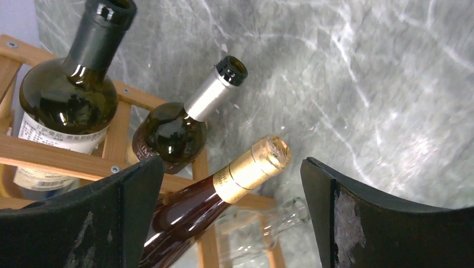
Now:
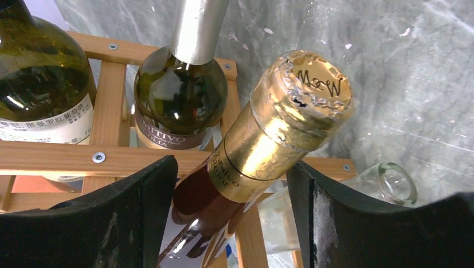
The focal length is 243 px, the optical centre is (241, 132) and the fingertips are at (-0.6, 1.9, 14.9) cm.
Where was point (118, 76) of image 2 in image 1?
[125, 112]
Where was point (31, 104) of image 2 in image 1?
[72, 122]
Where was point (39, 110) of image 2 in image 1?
[76, 127]
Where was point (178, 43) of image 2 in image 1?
[191, 107]
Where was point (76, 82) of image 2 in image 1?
[108, 116]
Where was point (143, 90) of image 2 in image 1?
[152, 128]
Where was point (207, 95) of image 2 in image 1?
[194, 141]
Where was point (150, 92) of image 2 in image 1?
[157, 130]
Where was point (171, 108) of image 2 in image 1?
[167, 143]
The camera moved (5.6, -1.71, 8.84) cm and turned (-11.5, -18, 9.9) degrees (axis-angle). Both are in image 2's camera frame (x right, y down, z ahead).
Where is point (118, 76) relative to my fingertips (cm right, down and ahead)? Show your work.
In image 1: (125, 112)
Lens distortion: small
Without the rotation = (125, 112) rotated by (11.5, 18, -9.9) degrees = (201, 78)
Shift in x = 201 − 118 = 83 px
Pixels from centre = 201 − 241 = -40 px
Depth = (focal length × move right − pixels from centre × move ahead) / shift = (243 × 5.6 − (-40) × 8.84) / 83 = (1360.8 − (-353.6)) / 83 = 1714.4 / 83 = 20.7 cm
Right of the camera = (x − centre x) × depth / focal length = (118 − 241) × 20.7 / 243 = -10.5 cm
Down from the camera = (y − centre y) × depth / focal length = (76 − 132) × 20.7 / 243 = -4.8 cm
Offset = (right, down, depth) − fingertips = (-10.5, -4.8, 20.7) − (-0.6, 1.9, 14.9) = (-9.9, -6.7, 5.8) cm
Between the fingers? no
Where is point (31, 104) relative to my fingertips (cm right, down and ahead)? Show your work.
In image 1: (72, 122)
Lens distortion: small
Without the rotation = (72, 122) rotated by (11.5, 18, -9.9) degrees = (162, 97)
Shift in x = 162 − 31 = 131 px
Pixels from centre = 162 − 241 = -79 px
Depth = (focal length × move right − pixels from centre × move ahead) / shift = (243 × 5.6 − (-79) × 8.84) / 131 = (1360.8 − (-698.36)) / 131 = 2059.16 / 131 = 15.7 cm
Right of the camera = (x − centre x) × depth / focal length = (31 − 241) × 15.7 / 243 = -13.6 cm
Down from the camera = (y − centre y) × depth / focal length = (104 − 132) × 15.7 / 243 = -1.8 cm
Offset = (right, down, depth) − fingertips = (-13.6, -1.8, 15.7) − (-0.6, 1.9, 14.9) = (-13.0, -3.7, 0.8) cm
Between the fingers? no
